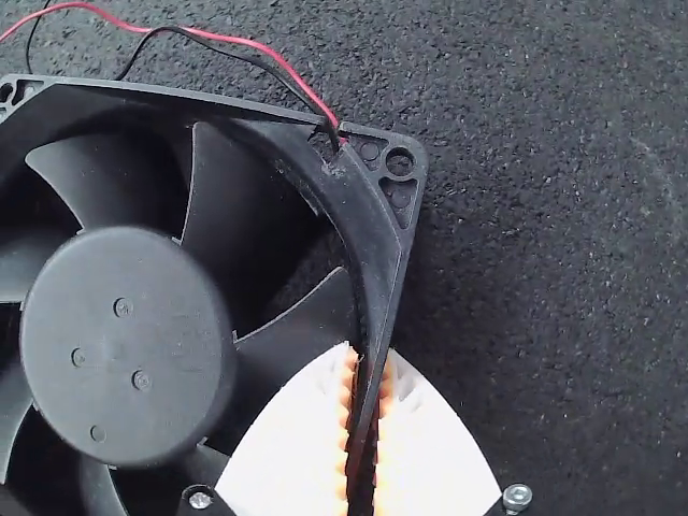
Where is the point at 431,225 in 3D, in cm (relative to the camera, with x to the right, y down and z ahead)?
(1.7, -1.0, 12.7)

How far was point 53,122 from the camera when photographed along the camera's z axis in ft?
0.33

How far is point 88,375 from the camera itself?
93mm

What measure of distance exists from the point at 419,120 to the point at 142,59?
7.2 centimetres

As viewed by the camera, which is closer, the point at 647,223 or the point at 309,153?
the point at 309,153

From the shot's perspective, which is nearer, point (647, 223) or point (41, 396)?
point (41, 396)

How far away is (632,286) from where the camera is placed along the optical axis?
0.406 ft

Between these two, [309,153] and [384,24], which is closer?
[309,153]

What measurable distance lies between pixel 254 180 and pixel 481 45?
0.07m

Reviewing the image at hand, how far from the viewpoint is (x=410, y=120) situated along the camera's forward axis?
0.13m

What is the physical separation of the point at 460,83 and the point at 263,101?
1.80 inches

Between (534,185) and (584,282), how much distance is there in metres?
0.03

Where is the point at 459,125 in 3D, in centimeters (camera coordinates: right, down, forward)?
(2.4, -3.3, 12.9)

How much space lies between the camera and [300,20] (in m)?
0.13

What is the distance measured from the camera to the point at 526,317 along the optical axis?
12.4 centimetres

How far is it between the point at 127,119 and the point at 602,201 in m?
0.10

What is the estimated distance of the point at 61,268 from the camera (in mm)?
95

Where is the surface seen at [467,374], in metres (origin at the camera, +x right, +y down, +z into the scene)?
(0.025, 0.022, 0.123)

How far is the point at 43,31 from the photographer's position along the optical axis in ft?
0.45

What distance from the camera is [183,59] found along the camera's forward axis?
5.25 inches

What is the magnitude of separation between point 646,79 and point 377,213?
0.09 m
